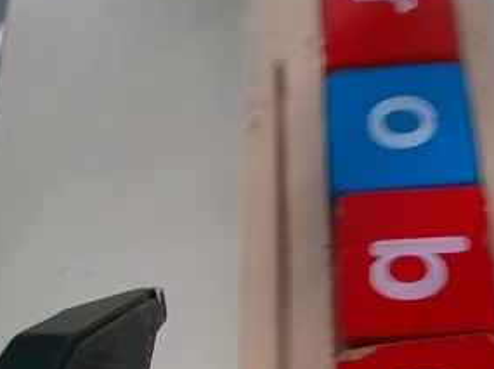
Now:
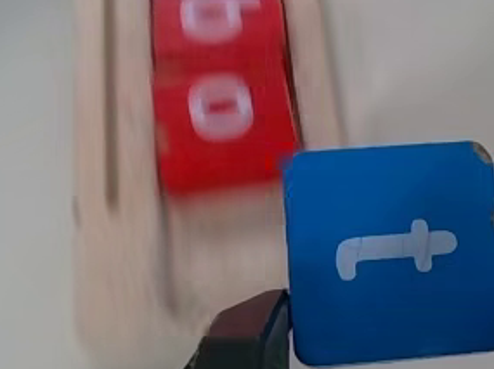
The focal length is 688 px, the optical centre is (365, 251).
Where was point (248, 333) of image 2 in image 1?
on the gripper
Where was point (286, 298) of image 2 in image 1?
on the gripper
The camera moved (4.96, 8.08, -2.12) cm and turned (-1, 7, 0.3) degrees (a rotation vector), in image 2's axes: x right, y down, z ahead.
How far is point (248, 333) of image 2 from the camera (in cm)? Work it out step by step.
Same point in image 1: it moves with the camera, so can't triangulate
Depth by eye ~ 7.9 cm
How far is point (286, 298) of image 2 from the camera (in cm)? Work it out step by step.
Same point in image 1: it moves with the camera, so can't triangulate
Depth by eye ~ 9.4 cm
